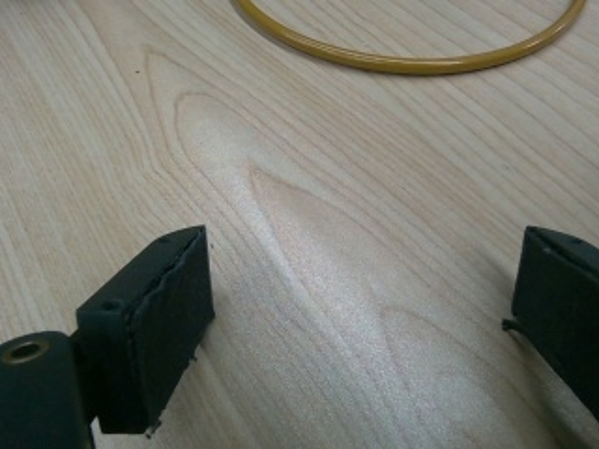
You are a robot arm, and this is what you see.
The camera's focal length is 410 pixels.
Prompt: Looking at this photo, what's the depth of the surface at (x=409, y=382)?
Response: 9.2 cm

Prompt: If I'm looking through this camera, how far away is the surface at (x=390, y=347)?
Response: 9.7 cm

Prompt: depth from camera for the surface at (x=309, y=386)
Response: 9.3 cm

